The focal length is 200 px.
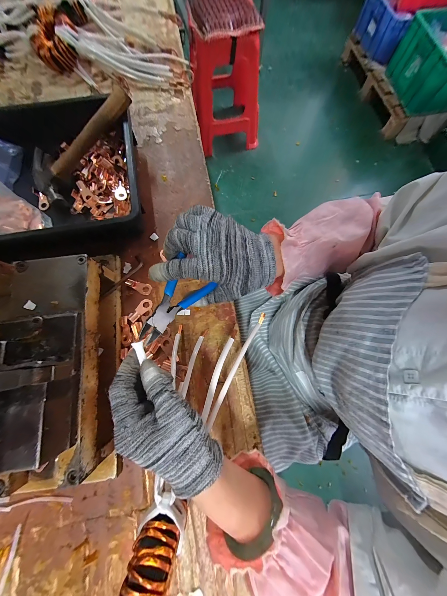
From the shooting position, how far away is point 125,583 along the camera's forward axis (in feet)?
0.554

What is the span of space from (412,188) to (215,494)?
0.377m

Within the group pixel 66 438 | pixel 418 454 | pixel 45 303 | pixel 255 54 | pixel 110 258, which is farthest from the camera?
pixel 255 54

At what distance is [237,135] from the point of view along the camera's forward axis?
1.132 meters

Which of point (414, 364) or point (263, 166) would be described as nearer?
point (414, 364)

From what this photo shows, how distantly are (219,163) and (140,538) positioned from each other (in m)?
1.461

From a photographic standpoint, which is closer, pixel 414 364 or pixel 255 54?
pixel 414 364

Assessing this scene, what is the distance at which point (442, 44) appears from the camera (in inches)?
30.74

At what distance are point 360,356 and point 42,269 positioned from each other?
0.378 metres

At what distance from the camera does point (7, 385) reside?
0.144 meters

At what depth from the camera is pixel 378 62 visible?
3.082 feet

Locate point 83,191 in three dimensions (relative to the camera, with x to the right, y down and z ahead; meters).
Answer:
(-0.245, -0.187, 0.347)

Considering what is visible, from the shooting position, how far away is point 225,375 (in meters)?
0.296

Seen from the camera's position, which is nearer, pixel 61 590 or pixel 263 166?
pixel 61 590

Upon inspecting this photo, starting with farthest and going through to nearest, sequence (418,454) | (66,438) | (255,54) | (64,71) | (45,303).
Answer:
1. (255,54)
2. (64,71)
3. (45,303)
4. (66,438)
5. (418,454)

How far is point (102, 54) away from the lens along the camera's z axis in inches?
16.12

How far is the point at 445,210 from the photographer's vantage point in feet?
0.640

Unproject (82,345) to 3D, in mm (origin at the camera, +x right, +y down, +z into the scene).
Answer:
(-158, 53, 223)

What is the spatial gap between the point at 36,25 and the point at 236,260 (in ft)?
2.159

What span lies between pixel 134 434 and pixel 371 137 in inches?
61.06

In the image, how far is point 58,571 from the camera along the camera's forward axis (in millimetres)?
239

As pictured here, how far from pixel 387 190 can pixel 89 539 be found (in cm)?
155.3

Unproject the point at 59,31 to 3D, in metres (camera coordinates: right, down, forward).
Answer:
(-0.321, -0.522, 0.389)
